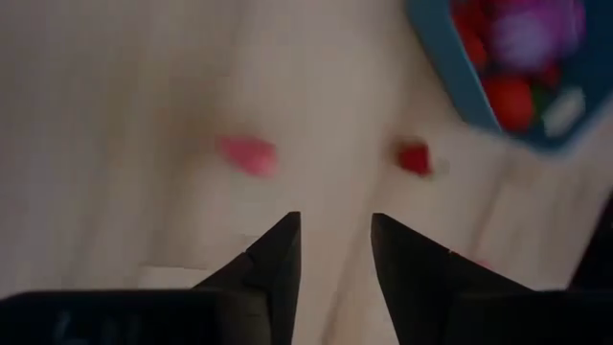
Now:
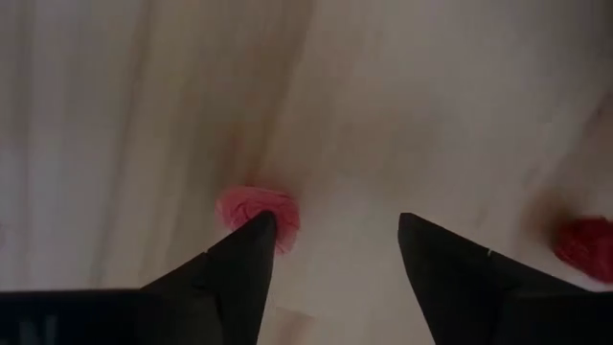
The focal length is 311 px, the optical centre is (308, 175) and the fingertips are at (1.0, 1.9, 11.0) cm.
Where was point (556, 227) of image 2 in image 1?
[397, 150]
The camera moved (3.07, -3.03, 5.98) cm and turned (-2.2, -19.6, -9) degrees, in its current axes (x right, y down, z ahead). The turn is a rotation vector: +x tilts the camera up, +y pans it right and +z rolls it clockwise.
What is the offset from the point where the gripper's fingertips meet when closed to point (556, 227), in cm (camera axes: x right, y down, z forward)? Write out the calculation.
Match in image 1: (397, 150)
Lens distortion: small
Without the rotation = (397, 150) rotated by (2.2, 19.6, 9) degrees = (535, 159)
Shift in y = 159 - 227 = -68 px
Pixels from centre = 159 - 175 = -16 px
Depth = (focal length * move down - pixels from centre * move ahead) / shift = (311 * (-3.03) - (-16) * 5.98) / (-68) = (-942.33 - (-95.68)) / (-68) = -846.65 / (-68) = 12.5 cm
Right of the camera = (x - centre x) * depth / focal length = (556 - 308) * 12.5 / 311 = 10.0 cm
Down from the camera = (y - centre y) * depth / focal length = (227 - 175) * 12.5 / 311 = 2.1 cm
From the fingertips = (right, down, depth) - fingertips = (10.0, 2.1, 12.5) - (1.0, 1.9, 11.0) = (9.0, 0.2, 1.5) cm
If I closed now, would that point be between the fingertips? no
